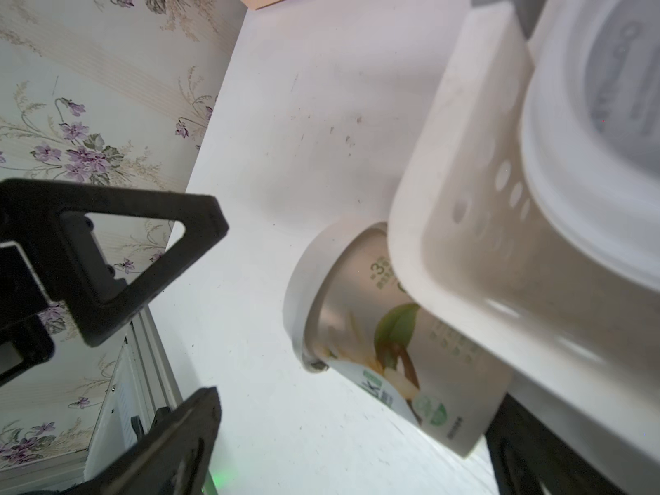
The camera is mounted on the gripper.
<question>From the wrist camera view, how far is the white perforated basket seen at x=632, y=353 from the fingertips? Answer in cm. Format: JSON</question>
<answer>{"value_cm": 9.8}</answer>
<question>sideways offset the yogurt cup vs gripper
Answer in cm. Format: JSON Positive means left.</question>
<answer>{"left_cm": -0.3}</answer>
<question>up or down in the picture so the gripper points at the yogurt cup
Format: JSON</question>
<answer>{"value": "up"}</answer>
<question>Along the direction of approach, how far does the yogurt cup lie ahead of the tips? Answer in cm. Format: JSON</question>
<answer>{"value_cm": 0.9}</answer>
